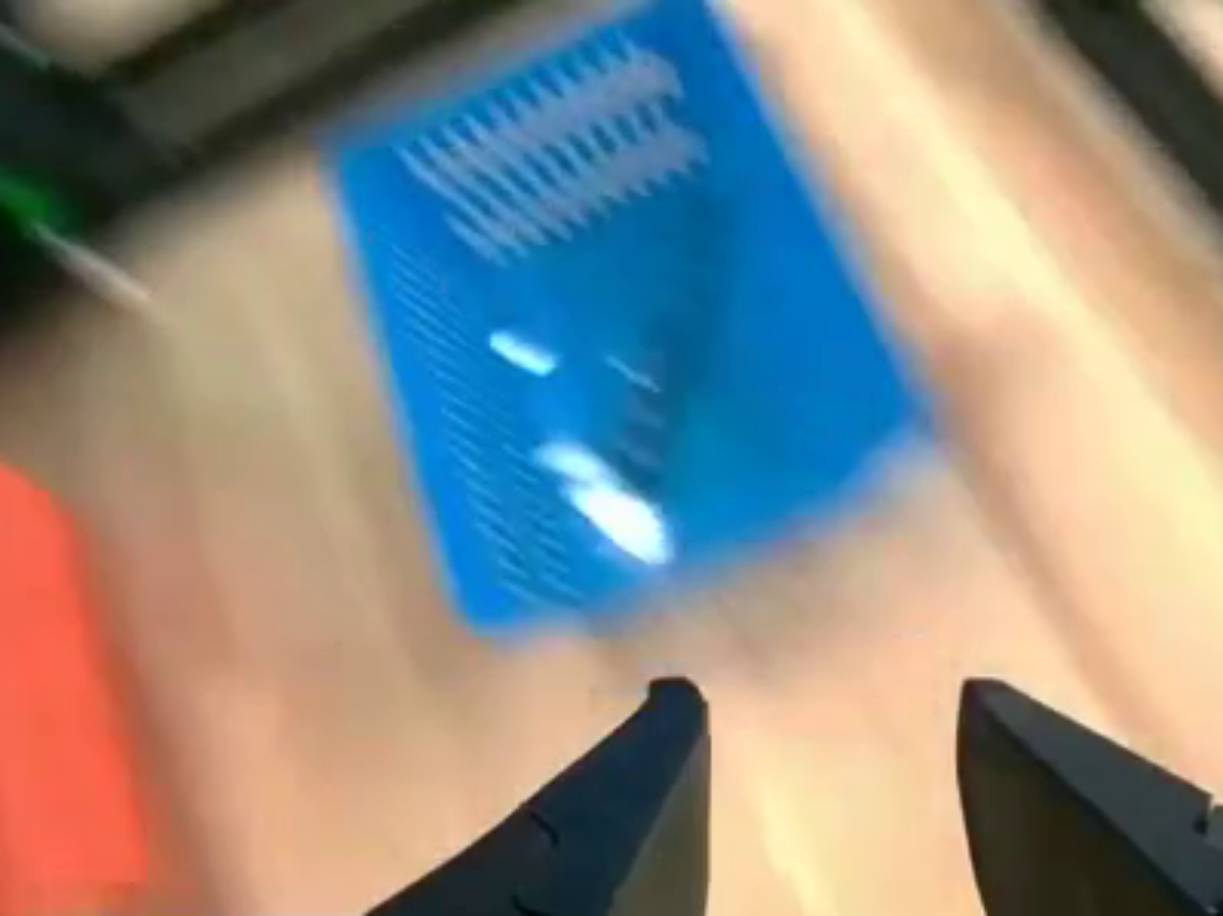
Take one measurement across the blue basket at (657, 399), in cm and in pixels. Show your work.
Real size ~ 15.0 cm
Edge pixels: (496, 77), (714, 561)
Size in the image = sqrt((714 - 496)**2 + (561 - 77)**2) = 531 px
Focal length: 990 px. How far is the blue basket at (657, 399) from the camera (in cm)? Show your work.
Depth = focal length * real size / size in the image = 990 * 15.0 / 531 = 28.0 cm
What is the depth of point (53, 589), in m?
0.285
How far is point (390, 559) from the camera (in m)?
0.292
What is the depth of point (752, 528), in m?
0.258
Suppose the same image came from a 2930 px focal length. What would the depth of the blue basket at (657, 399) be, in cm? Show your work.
Depth = focal length * real size / size in the image = 2930 * 15.0 / 531 = 82.8 cm
